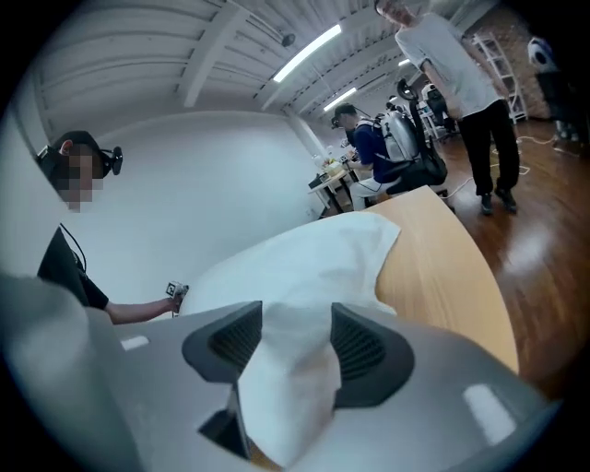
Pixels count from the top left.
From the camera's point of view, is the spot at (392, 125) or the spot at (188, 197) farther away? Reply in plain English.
Between the spot at (188, 197) and the spot at (392, 125), the object deeper in the scene is the spot at (188, 197).
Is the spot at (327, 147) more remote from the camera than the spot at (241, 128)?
yep
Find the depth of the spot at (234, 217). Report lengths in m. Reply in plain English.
The camera is separated from the spot at (234, 217) by 1.55 meters.
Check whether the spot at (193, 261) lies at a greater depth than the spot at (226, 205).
nope
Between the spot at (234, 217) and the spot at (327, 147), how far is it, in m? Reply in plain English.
distance from the spot at (327, 147) to the spot at (234, 217) is roughly 4.20 meters
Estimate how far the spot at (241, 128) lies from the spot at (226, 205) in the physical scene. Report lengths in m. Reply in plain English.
As the crow flies, the spot at (226, 205) to the spot at (241, 128) is 1.58 meters.
